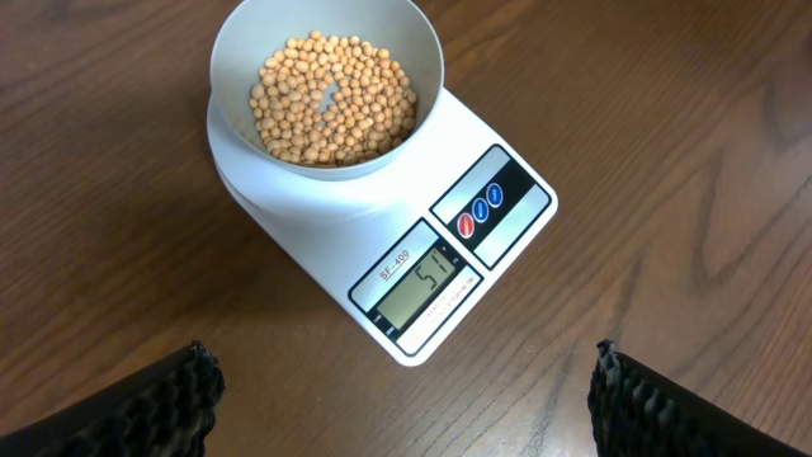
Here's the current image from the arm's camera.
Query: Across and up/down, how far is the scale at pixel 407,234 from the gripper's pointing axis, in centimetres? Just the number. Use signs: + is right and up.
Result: (-0.1, -4.4)
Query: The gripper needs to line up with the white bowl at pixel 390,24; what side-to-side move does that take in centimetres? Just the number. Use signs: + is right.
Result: -1.1
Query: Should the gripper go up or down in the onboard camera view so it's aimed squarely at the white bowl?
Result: up
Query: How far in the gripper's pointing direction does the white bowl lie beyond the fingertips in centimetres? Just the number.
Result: 20.0
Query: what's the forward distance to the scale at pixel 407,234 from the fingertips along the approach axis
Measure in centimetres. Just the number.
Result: 15.9
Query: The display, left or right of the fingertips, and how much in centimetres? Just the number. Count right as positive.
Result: +0.9
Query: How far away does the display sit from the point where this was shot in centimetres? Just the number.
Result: 25.3
